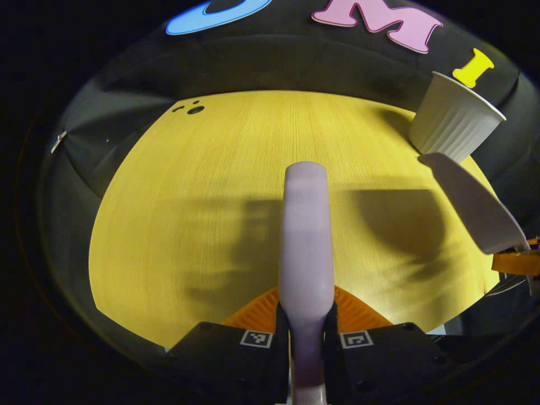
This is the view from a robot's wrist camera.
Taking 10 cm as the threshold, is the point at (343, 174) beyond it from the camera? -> yep
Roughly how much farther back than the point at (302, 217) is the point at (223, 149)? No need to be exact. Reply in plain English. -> The offset in depth of the point at (223, 149) relative to the point at (302, 217) is 19 cm.
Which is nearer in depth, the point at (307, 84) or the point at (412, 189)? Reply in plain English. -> Of the two, the point at (307, 84) and the point at (412, 189), the one nearest the camera is the point at (412, 189).
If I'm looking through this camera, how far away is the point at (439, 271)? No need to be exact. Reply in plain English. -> The range from the camera to the point at (439, 271) is 16 cm.
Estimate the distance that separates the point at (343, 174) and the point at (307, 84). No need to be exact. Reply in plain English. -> The point at (343, 174) and the point at (307, 84) sit about 41 cm from each other.
